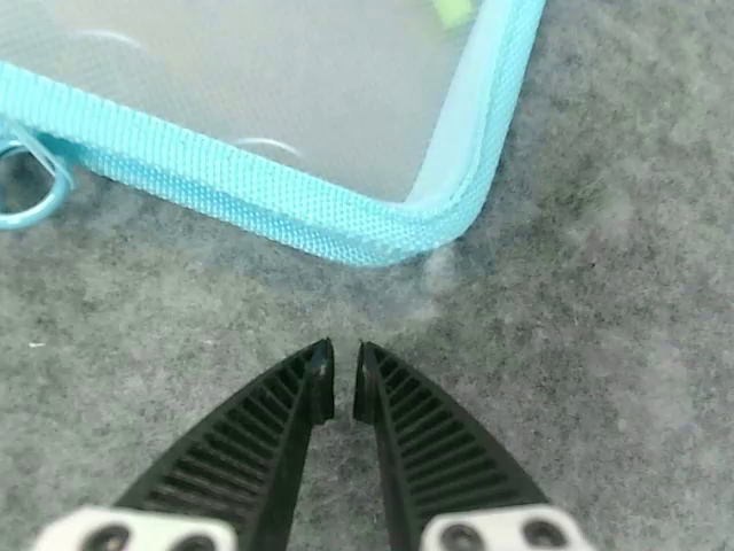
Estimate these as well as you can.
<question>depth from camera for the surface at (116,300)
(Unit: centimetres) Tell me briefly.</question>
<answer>The depth is 12.8cm.</answer>
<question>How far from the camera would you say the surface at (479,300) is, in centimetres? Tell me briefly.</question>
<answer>Maybe 14.3cm.</answer>
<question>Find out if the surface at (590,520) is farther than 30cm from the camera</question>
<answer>nope</answer>
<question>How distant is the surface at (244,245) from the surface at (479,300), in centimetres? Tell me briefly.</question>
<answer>That's roughly 6.5cm.</answer>
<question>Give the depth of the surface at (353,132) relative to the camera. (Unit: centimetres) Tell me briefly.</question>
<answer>Approximately 14.2cm.</answer>
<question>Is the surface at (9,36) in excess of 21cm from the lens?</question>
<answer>nope</answer>
